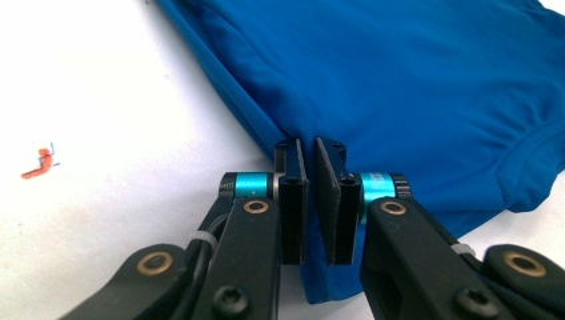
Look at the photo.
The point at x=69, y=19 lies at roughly 13 centimetres from the camera.
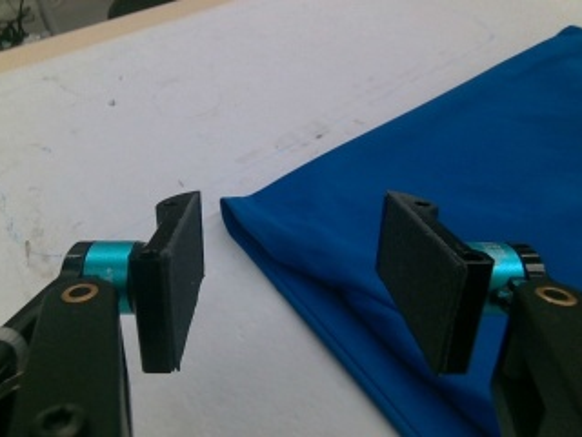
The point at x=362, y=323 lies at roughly 18 centimetres from the camera.
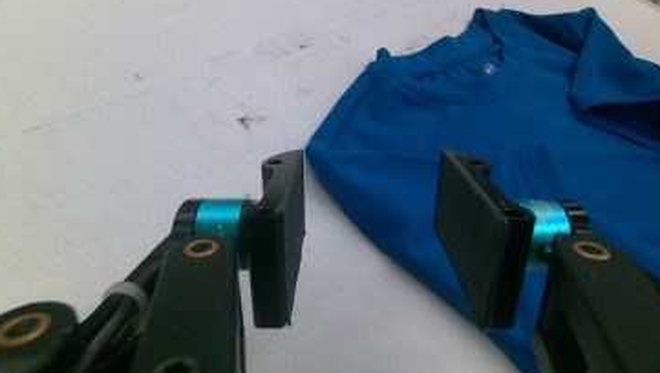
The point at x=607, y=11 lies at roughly 39 centimetres from the camera.
